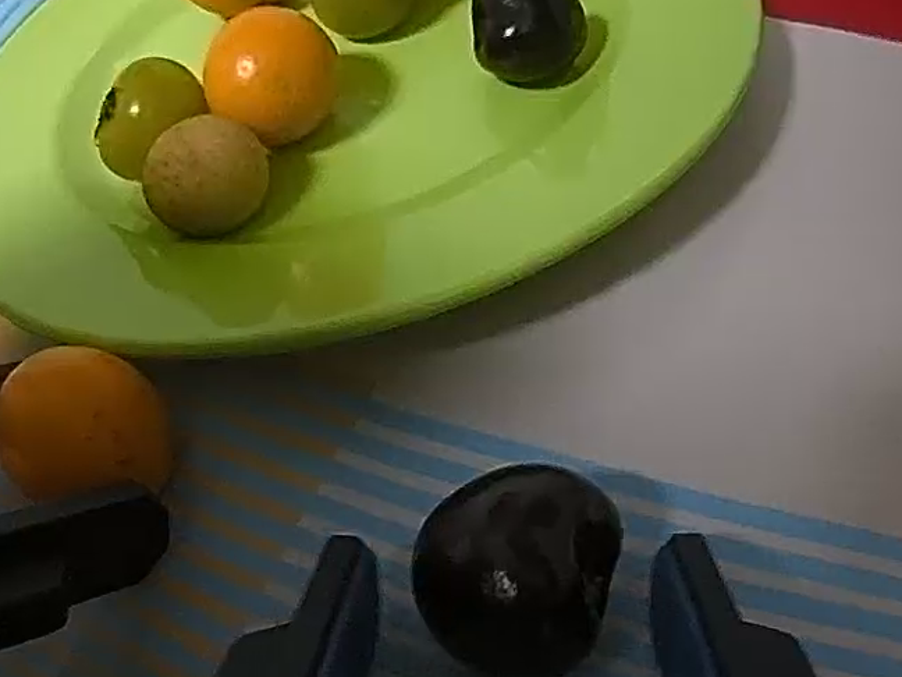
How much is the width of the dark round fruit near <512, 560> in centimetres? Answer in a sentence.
A grasp on the dark round fruit near <512, 560> requires a jaw opening of about 2.7 centimeters.

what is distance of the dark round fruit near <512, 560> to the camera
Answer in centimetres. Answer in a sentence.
The camera is separated from the dark round fruit near <512, 560> by 10.5 centimeters.

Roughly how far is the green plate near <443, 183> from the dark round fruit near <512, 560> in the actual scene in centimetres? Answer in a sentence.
The actual distance between the green plate near <443, 183> and the dark round fruit near <512, 560> is close to 9.3 centimeters.

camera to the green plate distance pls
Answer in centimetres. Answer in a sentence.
The estimated depth of the green plate from the camera is 17.6 centimeters.

